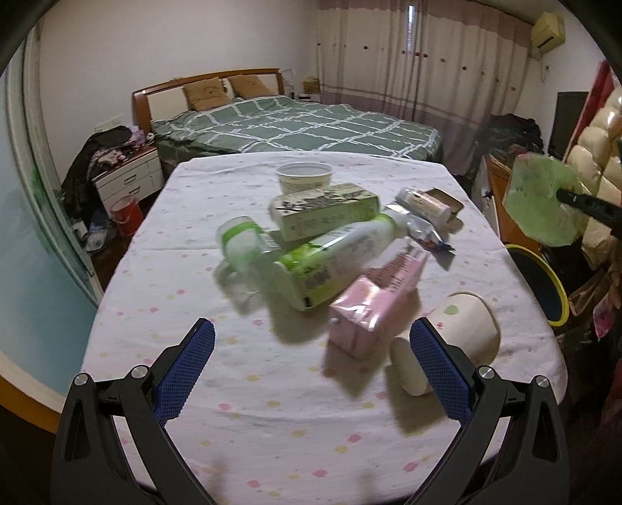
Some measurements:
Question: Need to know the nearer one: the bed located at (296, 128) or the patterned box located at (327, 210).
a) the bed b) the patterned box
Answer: b

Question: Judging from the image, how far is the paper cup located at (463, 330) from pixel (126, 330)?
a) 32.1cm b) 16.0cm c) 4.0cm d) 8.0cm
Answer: a

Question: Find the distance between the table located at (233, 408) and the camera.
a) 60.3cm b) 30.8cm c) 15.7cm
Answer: c

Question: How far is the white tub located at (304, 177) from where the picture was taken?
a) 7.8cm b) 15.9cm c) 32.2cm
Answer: c

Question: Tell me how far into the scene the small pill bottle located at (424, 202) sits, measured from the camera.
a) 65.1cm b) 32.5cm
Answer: b

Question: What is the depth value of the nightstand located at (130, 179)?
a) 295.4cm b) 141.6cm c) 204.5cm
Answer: b

